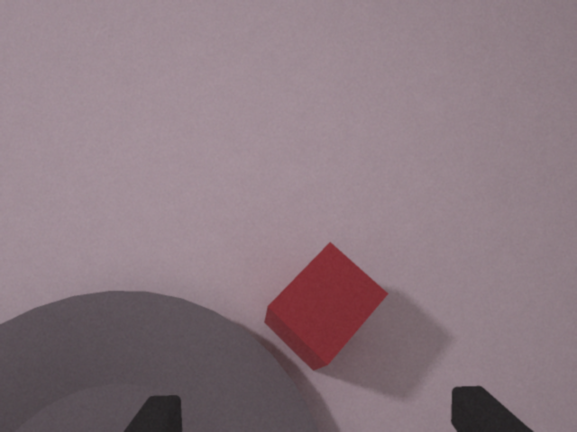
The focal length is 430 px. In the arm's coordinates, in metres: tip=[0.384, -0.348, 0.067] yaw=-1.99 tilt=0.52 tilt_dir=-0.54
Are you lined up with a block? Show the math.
Block: pixel (324, 307)
Where the gripper would land: (284, 403)
Error right in the image ≈ 0.018 m
Error up in the image ≈ 0.043 m
Image right, in the arm's axes = (cos(yaw), sin(yaw)) = (cos(-1.99), sin(-1.99)) = (-0.407, -0.913)
Image up, in the arm's axes = (-sin(yaw), cos(yaw)) = (0.913, -0.407)
Move = error right · image right + error up · image up = 0.018 · (-0.407, -0.913) + 0.043 · (0.913, -0.407) = (0.032, -0.034) m
New position = tip + move = (0.384, -0.348) + (0.032, -0.034) = (0.416, -0.382) m
Length of the move = √(0.032² + (-0.034)²) = 0.047 m
Lined up (within 0.02 m)? 0.047 ≥ 0.02, so no
